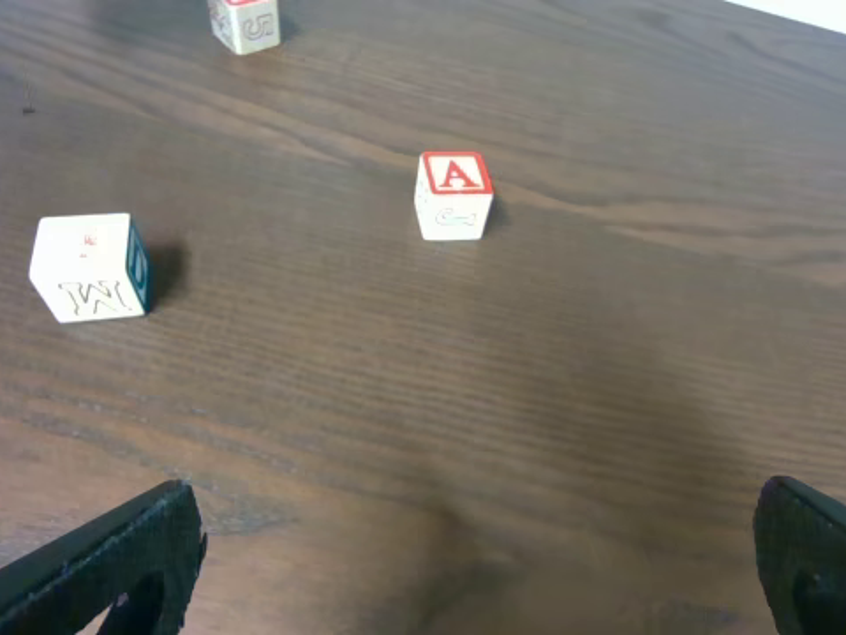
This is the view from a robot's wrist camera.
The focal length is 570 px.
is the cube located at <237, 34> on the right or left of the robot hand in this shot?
left
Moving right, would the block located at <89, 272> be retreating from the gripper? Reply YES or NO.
NO
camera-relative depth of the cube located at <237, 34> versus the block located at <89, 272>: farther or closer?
farther
